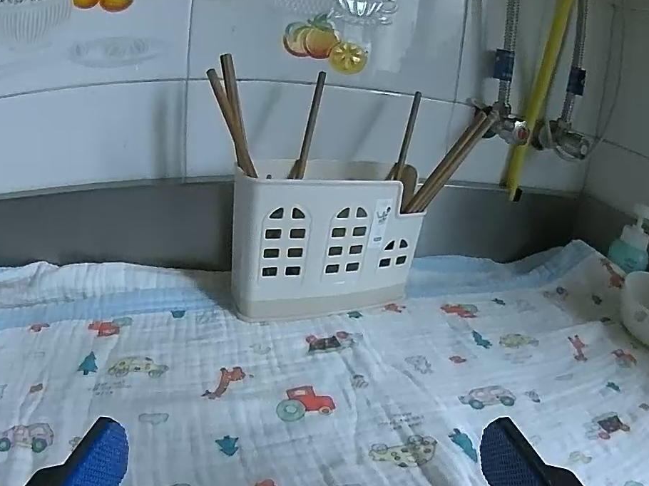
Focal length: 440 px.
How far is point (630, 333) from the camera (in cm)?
45.9
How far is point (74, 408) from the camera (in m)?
0.29
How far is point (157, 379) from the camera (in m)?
0.34
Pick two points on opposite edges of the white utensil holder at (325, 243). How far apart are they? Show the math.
True span ≈ 15.4 cm
Opposite edges: (326, 313), (329, 161)
Span in the image = √((329 - 326)² + (313 - 161)²) = 152 px
